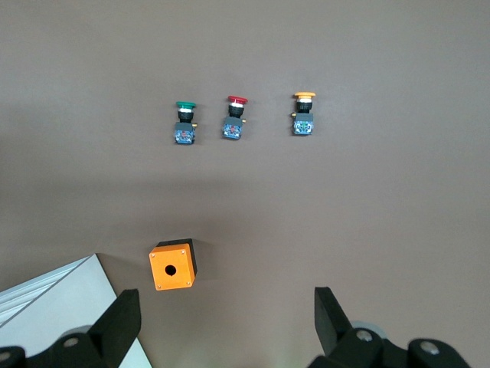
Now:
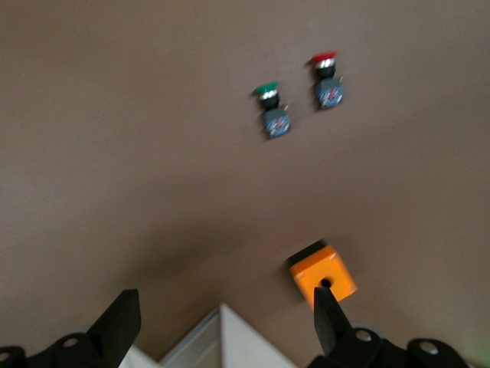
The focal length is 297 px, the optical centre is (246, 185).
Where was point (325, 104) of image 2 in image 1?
[225, 134]
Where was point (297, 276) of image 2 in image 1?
[150, 255]
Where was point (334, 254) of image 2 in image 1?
[185, 251]
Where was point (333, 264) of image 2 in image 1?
[181, 257]
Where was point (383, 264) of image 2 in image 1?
[232, 281]
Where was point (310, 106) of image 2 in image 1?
[218, 132]
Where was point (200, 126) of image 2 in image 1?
[129, 113]
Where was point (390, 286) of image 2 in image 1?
[232, 301]
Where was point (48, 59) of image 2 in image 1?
[35, 16]
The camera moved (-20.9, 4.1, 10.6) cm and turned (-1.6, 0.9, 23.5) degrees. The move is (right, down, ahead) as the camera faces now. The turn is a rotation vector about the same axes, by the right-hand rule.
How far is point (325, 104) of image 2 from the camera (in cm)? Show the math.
Same point in image 1: (225, 134)
Lens distortion: small
Without the rotation = (225, 134) rotated by (1.6, -0.9, -23.5) degrees = (200, 139)
Parallax in x = 200 - 325 = -125 px
Pixels from centre = 200 - 246 = -46 px
Depth = (focal length * move right - pixels from centre * move ahead) / parallax = (297 * (-20.9) - (-46) * 10.6) / (-125) = (-6207.3 - (-487.6)) / (-125) = -5719.7 / (-125) = 45.8 cm
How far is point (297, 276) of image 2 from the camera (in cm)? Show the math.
Same point in image 1: (150, 255)
Lens distortion: small
Without the rotation = (150, 255) rotated by (1.6, -0.9, -23.5) degrees = (180, 280)
Parallax in x = 180 - 297 = -117 px
Pixels from centre = 180 - 246 = -66 px
Depth = (focal length * move right - pixels from centre * move ahead) / parallax = (297 * (-20.9) - (-66) * 10.6) / (-117) = (-6207.3 - (-699.6)) / (-117) = -5507.7 / (-117) = 47.1 cm
